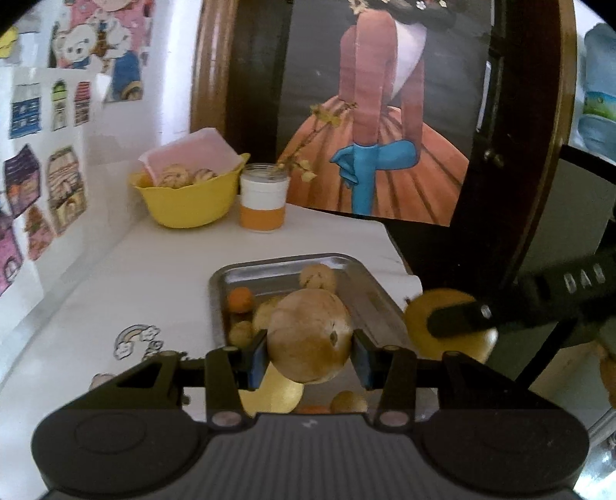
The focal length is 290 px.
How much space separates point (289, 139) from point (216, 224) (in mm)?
386

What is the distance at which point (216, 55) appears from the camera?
0.426 m

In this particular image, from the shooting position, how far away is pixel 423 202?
84.3 cm

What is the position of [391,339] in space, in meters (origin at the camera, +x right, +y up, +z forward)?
(0.088, -0.079, 0.294)

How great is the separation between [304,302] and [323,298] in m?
0.010

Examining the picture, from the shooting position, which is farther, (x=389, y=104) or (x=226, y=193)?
(x=389, y=104)

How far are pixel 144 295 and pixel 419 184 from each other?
789mm

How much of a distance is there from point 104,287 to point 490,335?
1.359ft

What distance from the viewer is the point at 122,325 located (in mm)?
263

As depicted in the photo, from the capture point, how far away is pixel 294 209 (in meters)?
0.588

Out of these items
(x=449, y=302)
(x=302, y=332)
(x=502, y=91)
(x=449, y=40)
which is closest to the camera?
(x=302, y=332)

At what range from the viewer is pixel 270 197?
45.2 cm

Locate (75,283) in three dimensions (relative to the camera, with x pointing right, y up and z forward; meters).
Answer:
(-0.322, -0.024, 0.294)

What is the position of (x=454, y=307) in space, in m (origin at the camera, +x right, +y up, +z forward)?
(0.079, -0.022, 0.141)

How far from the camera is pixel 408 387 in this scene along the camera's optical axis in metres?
0.074

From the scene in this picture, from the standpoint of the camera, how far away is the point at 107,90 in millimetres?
283

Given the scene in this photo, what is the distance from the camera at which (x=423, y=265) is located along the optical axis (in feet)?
3.177

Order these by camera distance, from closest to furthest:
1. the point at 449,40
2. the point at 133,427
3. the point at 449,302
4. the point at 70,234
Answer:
the point at 133,427 < the point at 449,302 < the point at 70,234 < the point at 449,40

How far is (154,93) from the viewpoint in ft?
1.407

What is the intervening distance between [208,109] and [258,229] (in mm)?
279

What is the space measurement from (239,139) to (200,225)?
0.339m

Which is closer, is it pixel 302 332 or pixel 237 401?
pixel 237 401

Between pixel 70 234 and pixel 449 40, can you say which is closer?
pixel 70 234
